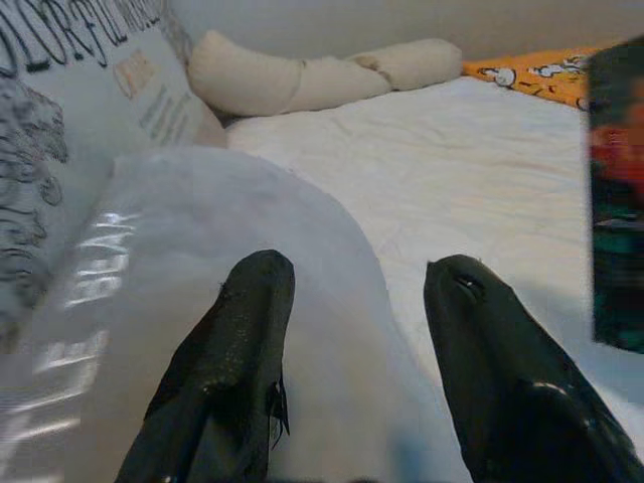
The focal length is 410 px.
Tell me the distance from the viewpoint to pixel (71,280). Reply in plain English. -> That's 17.5 centimeters.
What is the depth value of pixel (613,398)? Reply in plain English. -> It's roughly 28.3 centimeters from the lens.
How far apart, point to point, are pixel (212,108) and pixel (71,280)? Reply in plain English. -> About 90.7 centimeters.
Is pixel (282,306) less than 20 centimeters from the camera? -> yep
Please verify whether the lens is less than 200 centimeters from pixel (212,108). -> yep
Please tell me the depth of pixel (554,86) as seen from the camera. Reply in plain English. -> 92.9 centimeters.
